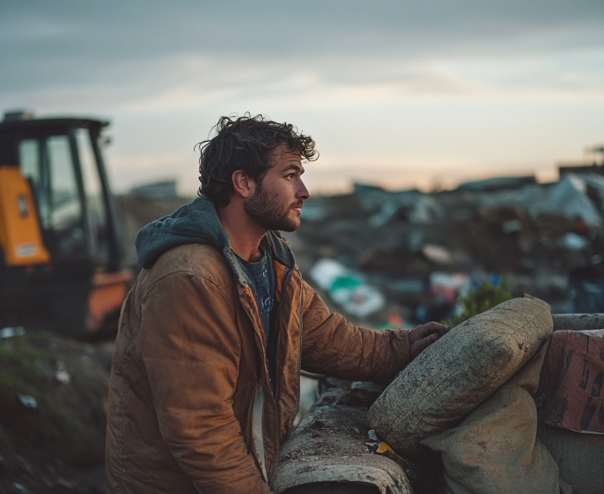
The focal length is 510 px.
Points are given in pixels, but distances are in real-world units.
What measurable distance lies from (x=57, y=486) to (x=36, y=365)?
152 centimetres

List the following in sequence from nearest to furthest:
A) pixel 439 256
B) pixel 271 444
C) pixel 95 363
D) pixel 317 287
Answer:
pixel 271 444, pixel 95 363, pixel 317 287, pixel 439 256

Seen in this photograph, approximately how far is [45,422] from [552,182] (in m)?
16.6

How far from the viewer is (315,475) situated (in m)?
1.80

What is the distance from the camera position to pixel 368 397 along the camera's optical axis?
2473 mm

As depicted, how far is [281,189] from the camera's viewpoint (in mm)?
2068

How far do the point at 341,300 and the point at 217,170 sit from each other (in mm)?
8088

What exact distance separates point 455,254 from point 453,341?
1275cm

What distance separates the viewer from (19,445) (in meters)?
3.90

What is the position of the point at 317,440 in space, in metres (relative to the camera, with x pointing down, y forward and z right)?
(0.79, 2.07, 0.06)

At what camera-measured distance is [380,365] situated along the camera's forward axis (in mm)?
2438

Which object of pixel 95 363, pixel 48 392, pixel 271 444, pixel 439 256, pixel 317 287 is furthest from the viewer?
pixel 439 256

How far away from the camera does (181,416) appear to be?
1.66m

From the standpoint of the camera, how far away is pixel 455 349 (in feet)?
6.23

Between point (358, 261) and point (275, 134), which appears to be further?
point (358, 261)

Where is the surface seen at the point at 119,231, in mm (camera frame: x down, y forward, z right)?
(-213, 6926, -2492)

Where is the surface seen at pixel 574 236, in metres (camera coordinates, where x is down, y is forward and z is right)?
(-0.29, 13.62, 7.31)

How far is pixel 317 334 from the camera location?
94.1 inches

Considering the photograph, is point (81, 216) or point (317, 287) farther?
point (317, 287)

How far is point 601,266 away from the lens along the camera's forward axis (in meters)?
4.92

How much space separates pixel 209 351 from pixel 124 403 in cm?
45

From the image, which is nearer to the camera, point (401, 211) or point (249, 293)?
point (249, 293)

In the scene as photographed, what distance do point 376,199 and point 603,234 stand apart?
8597mm
